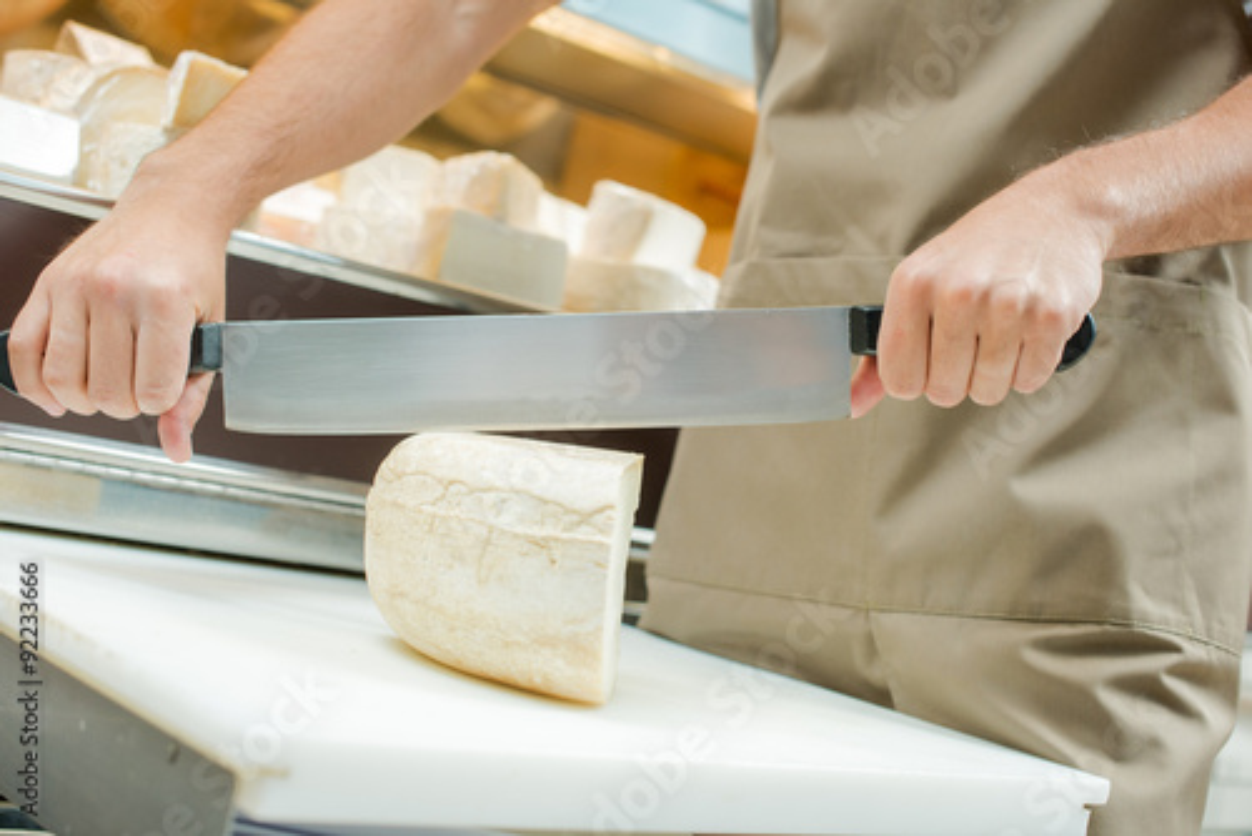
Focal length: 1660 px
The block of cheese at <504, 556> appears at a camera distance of 84.2 cm.
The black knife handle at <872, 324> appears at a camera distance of 90.4 cm.
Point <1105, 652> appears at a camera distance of 92.4 cm.
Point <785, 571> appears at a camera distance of 105.3 cm.
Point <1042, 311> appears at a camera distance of 83.7 cm.
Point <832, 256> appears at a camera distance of 106.9 cm.
